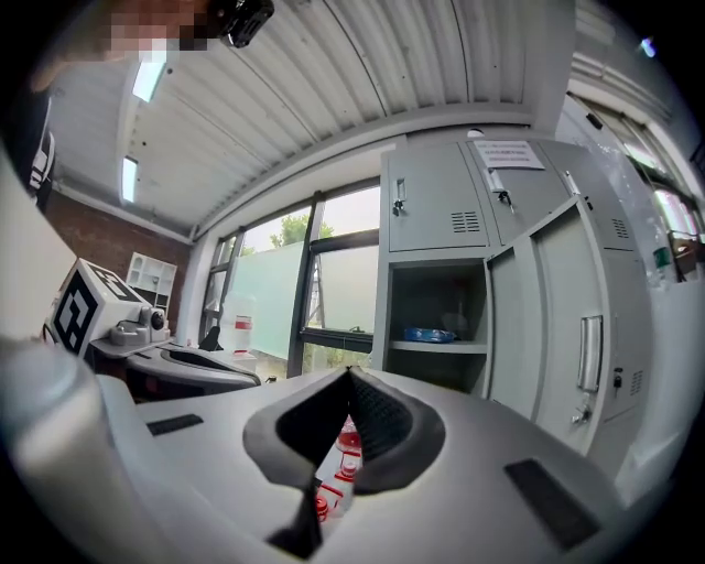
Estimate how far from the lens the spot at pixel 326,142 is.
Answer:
Roughly 1310 mm.
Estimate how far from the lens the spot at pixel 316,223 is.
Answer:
Roughly 1639 mm.
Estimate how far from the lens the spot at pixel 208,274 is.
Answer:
Roughly 2653 mm.
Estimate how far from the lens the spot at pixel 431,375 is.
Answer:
Roughly 633 mm.
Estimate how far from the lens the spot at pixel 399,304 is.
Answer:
Roughly 718 mm.
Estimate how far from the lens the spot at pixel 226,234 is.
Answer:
Roughly 2687 mm.
